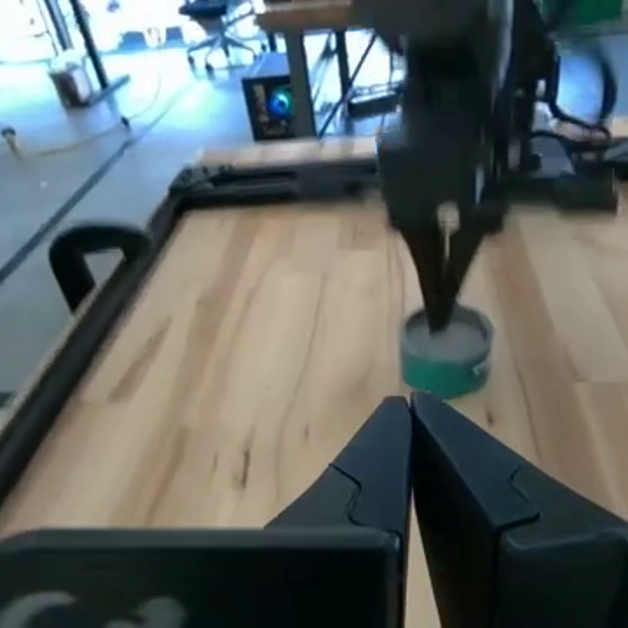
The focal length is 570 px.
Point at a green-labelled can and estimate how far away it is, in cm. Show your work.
Location: (445, 358)
Endpoints: (400, 352), (489, 352)
Size in the image = 489 - 400 = 89 px
True size ≈ 5.9 cm
Distance = focal length * true size / size in the image = 570 * 5.9 / 89 = 37.8 cm
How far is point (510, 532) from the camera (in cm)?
5.8
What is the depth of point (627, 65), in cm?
320.6
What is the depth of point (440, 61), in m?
0.27
